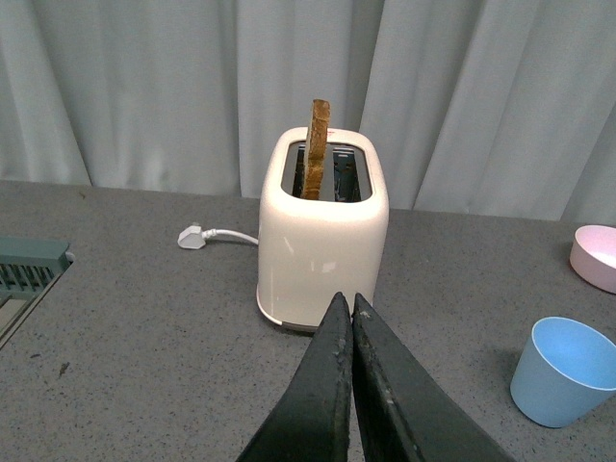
farther one between the spot at (611, 195) and the spot at (205, 21):
The spot at (611, 195)
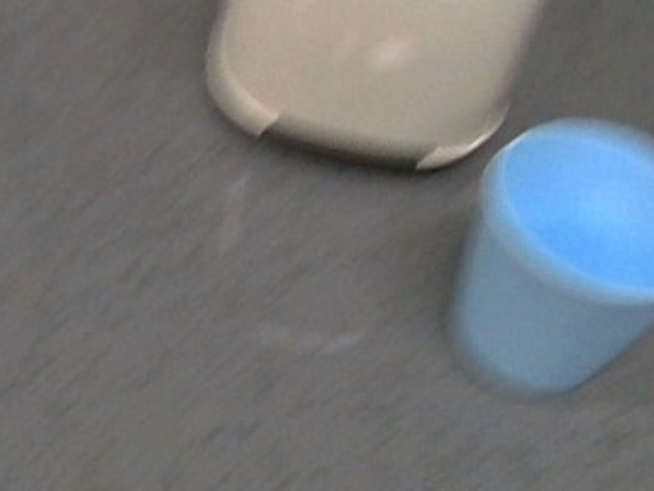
farther one between the spot at (547, 269) and the spot at (174, 118):
The spot at (174, 118)
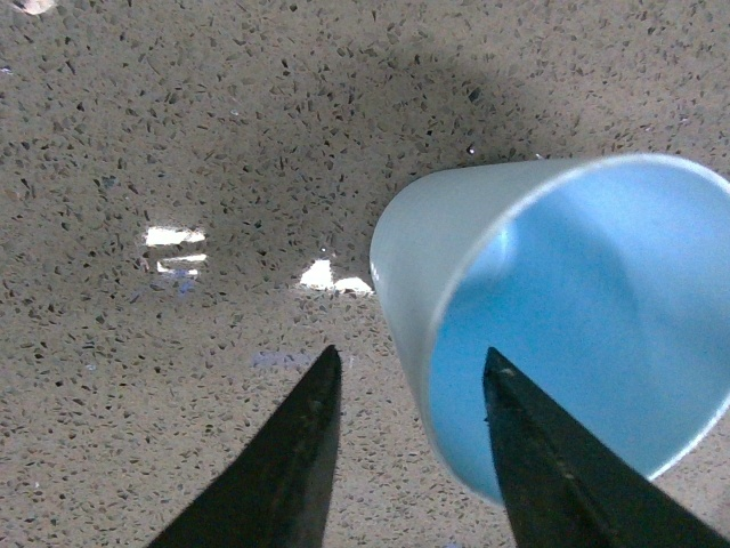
farther one between the spot at (74, 78) and the spot at (533, 332):
The spot at (533, 332)
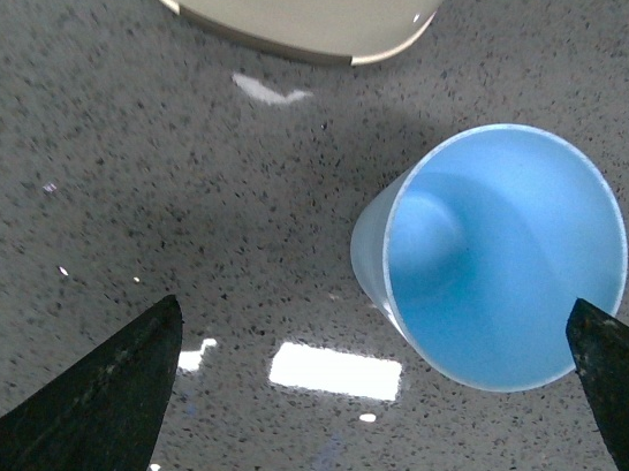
farther one between the spot at (567, 169) and the spot at (25, 286):
The spot at (25, 286)
